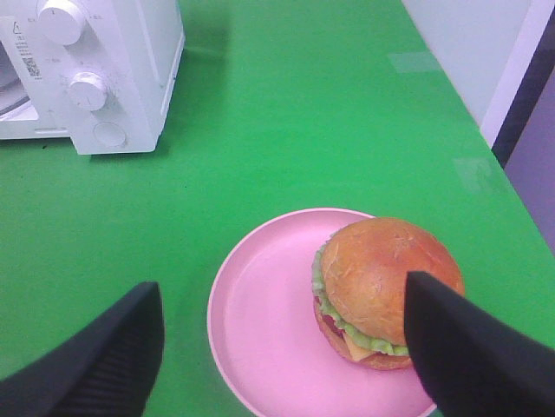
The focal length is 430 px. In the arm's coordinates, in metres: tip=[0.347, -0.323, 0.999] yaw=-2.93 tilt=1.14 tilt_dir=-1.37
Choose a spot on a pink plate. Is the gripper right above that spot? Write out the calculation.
Pink plate: at (261, 330)
Spot straight below the gripper: below the image
Gap right in the image ≈ 0.001 m
Gap up in the image ≈ 0.120 m
Image right, in the arm's axes = (cos(yaw), sin(yaw)) = (cos(-2.93), sin(-2.93)) = (-0.978, -0.210)
Image up, in the arm's axes = (-sin(yaw), cos(yaw)) = (0.210, -0.978)
Move = gap right · image right + gap up · image up = 0.001 · (-0.978, -0.210) + 0.120 · (0.210, -0.978) = (0.024, -0.118) m
New position = tip + move = (0.347, -0.323) + (0.024, -0.118) = (0.371, -0.441) m
Length of the move = √(0.024² + (-0.118)²) = 0.120 m
Lined up (within 0.02 m)? 0.120 ≥ 0.02, so no
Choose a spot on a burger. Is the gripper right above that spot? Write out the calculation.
Burger: at (386, 291)
Spot straight below the gripper: below the image
Gap right in the image ≈ 0.085 m
Gap up in the image ≈ 0.100 m
Image right, in the arm's axes = (cos(yaw), sin(yaw)) = (cos(-2.93), sin(-2.93)) = (-0.978, -0.210)
Image up, in the arm's axes = (-sin(yaw), cos(yaw)) = (0.210, -0.978)
Move = gap right · image right + gap up · image up = 0.085 · (-0.978, -0.210) + 0.100 · (0.210, -0.978) = (-0.062, -0.116) m
New position = tip + move = (0.347, -0.323) + (-0.062, -0.116) = (0.285, -0.439) m
Length of the move = √((-0.062)² + (-0.116)²) = 0.132 m
Lined up (within 0.02 m)? 0.132 ≥ 0.02, so no
